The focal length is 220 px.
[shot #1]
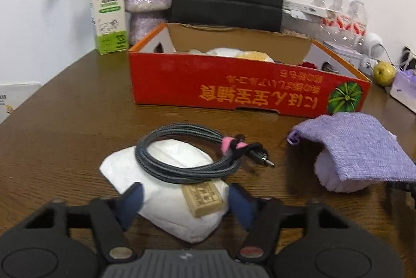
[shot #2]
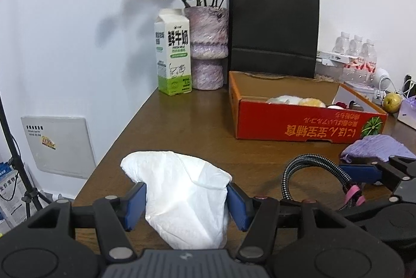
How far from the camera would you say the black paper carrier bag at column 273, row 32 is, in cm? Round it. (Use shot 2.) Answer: 55 cm
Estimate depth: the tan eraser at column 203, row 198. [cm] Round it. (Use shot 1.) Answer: 15 cm
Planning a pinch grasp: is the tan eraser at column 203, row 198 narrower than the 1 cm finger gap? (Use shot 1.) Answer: no
